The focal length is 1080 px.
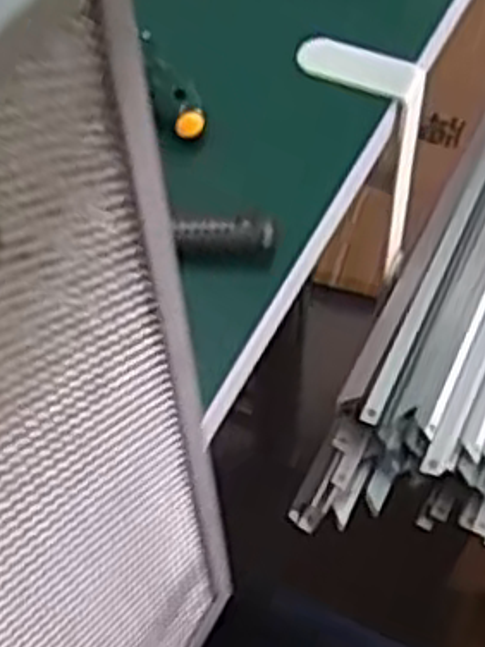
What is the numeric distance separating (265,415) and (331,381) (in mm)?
84

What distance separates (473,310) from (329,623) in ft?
0.569

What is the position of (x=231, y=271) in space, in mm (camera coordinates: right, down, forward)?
(-5, -22, 475)

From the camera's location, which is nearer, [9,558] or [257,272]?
[9,558]

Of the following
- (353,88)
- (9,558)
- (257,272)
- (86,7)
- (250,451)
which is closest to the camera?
(86,7)

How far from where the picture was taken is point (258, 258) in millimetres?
480

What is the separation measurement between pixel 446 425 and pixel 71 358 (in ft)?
0.915

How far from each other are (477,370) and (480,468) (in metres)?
0.057

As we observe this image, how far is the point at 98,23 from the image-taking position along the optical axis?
0.268 metres

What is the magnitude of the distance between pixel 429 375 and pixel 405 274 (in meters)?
0.096

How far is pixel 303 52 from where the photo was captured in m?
0.552

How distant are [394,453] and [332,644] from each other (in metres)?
0.158

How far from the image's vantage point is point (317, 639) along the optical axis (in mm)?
469

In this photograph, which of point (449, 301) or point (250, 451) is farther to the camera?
point (250, 451)

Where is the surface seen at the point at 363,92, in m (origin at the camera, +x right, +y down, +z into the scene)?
(0.059, -0.112, 0.544)

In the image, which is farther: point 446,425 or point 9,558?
point 446,425

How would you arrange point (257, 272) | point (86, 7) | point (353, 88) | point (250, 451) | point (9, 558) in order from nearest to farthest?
point (86, 7)
point (9, 558)
point (257, 272)
point (353, 88)
point (250, 451)

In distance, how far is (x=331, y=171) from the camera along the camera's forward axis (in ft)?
1.872

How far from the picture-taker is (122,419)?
365mm

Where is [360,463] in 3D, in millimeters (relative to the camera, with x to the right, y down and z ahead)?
(67, 81, 613)

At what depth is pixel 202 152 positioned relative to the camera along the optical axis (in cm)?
53.0

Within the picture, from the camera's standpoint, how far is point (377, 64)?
542 mm

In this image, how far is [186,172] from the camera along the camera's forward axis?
20.85 inches
